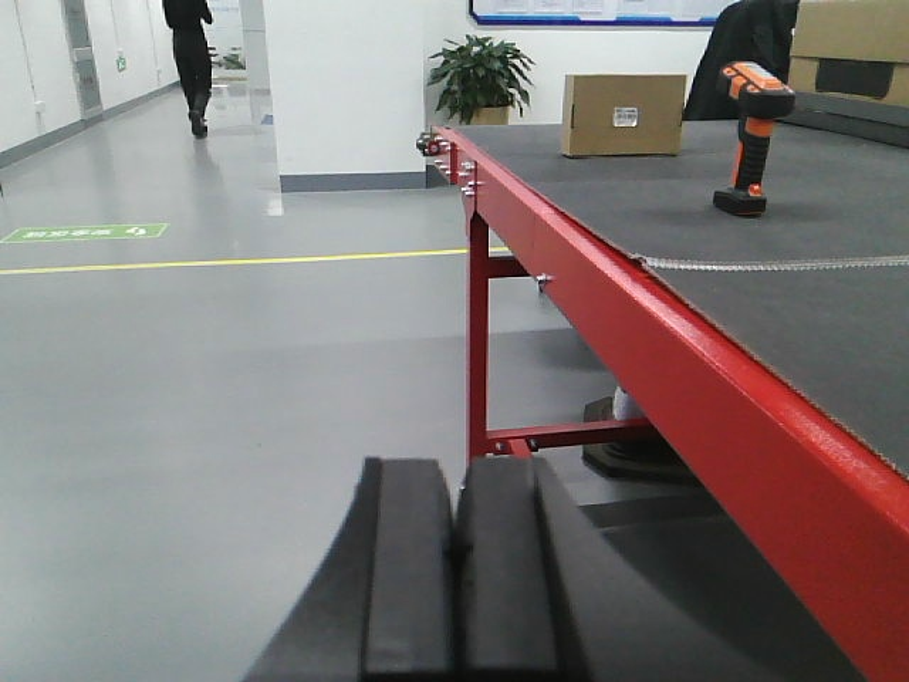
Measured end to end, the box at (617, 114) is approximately 0.2 metres.
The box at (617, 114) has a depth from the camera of 1.3 metres.
